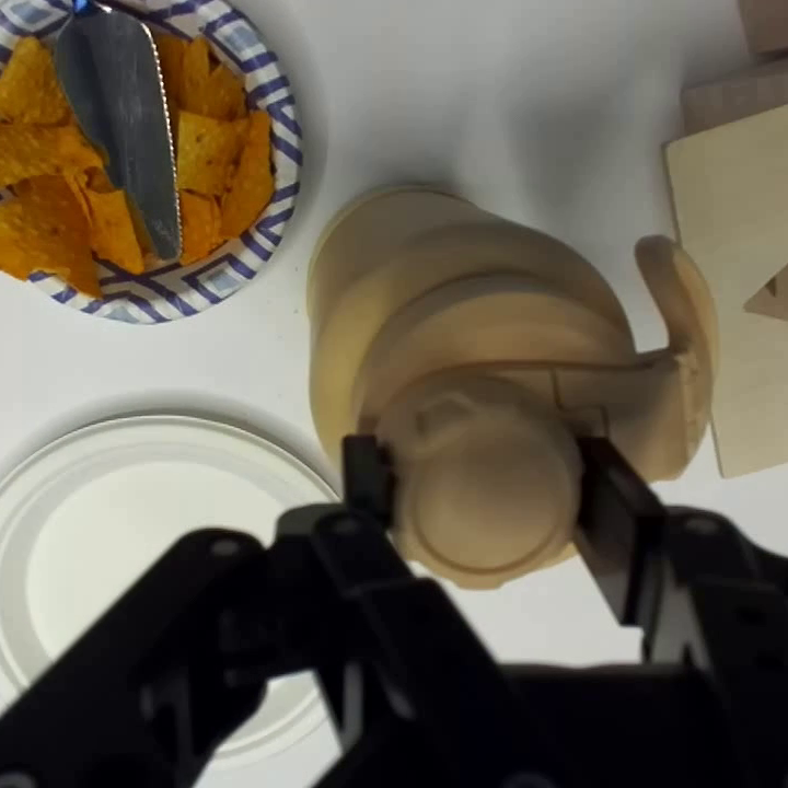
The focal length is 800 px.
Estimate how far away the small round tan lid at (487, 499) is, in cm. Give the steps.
Actual span ≈ 4.3 cm
Edges: (468, 376), (501, 585)
Apparent span = √((501 - 468)² + (585 - 376)²) = 212 px
Distance from the camera = focal length · actual span / apparent span = 800 · 4.3 / 212 = 16.2 cm
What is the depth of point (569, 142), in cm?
38.9
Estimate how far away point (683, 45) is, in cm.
37.7
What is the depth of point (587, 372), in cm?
17.1
